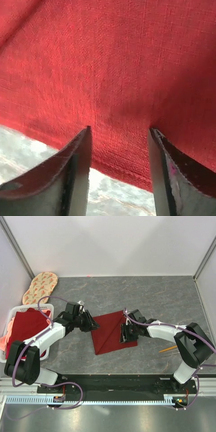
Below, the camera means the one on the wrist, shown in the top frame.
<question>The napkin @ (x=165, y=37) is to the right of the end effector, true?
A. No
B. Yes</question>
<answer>B.</answer>
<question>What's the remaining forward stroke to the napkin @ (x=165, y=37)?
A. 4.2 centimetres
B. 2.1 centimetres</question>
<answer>B.</answer>
